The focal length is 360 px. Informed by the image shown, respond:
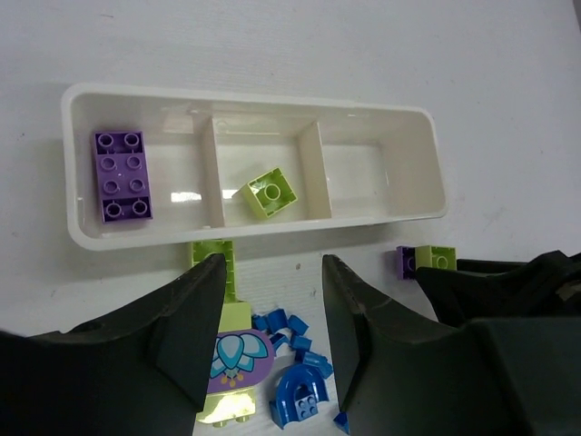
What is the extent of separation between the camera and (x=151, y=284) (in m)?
0.257

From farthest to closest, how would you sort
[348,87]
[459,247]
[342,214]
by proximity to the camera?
[459,247]
[348,87]
[342,214]

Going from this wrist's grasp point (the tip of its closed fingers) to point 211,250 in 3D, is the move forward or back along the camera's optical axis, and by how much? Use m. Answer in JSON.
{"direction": "forward", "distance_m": 0.109}

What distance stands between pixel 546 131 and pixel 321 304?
0.425 meters

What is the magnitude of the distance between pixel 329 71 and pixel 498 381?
1.188 ft

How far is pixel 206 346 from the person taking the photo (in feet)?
0.374

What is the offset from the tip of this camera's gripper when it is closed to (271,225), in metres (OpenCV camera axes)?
(-0.008, -0.015, 0.084)

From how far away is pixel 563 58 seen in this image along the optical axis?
540mm

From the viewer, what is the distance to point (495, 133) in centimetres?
44.4

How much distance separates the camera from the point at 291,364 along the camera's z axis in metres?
0.290

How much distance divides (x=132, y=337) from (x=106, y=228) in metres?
0.207

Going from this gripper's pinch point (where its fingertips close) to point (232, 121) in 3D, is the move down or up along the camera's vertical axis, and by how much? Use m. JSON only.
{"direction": "up", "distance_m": 0.092}

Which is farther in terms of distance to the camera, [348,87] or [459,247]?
[459,247]

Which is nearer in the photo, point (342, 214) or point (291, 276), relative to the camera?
point (291, 276)

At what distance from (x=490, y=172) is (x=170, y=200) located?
1.222 ft

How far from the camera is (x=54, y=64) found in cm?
25.4

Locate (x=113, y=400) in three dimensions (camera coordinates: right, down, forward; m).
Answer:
(-0.030, 0.030, 0.059)

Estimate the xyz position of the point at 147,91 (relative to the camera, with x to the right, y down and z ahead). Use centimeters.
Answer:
(-8.9, -8.1, 21.7)

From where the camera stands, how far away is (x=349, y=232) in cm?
33.3

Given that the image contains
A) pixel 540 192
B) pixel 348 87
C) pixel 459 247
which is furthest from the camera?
pixel 540 192

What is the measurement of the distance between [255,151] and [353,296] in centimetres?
22.6

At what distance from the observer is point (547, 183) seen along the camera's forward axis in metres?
0.473

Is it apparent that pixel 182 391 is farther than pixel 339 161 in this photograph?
No

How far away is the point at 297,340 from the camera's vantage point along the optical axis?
0.943 feet

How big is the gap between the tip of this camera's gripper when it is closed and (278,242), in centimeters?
15.3

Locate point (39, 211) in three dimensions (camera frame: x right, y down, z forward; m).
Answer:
(-0.170, -0.008, 0.236)

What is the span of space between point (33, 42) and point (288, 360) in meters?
0.304
